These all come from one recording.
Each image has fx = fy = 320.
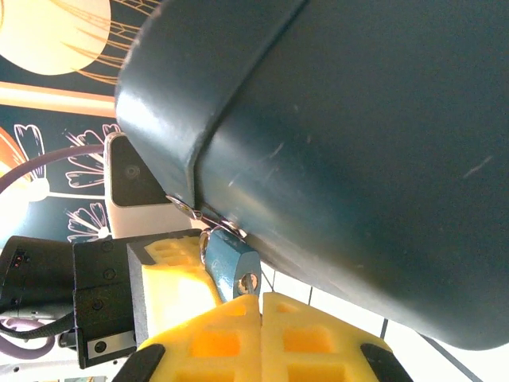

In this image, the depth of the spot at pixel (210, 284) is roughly 0.122 m.
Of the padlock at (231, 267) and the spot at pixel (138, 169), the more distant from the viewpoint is the spot at pixel (138, 169).
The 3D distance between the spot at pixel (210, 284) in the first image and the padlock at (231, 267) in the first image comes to 0.014 m.
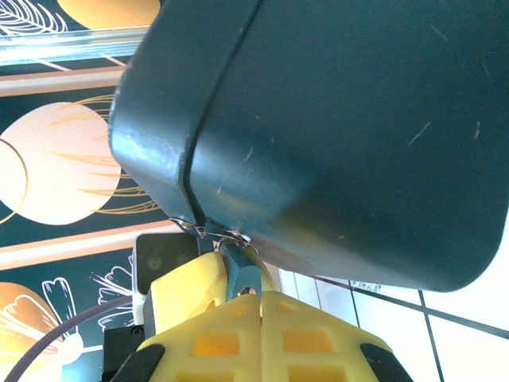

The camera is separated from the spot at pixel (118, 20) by 0.641 m.
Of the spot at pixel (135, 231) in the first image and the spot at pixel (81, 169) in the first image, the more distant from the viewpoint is the spot at pixel (81, 169) in the first image.
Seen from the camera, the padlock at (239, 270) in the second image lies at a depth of 0.109 m.
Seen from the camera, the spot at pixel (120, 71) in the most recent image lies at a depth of 0.684 m.
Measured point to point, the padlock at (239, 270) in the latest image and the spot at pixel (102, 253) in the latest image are 0.601 m apart.
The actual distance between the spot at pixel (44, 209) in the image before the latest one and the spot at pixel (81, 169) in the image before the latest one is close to 0.118 m.
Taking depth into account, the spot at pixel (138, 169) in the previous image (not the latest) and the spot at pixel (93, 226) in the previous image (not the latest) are 0.613 m apart.
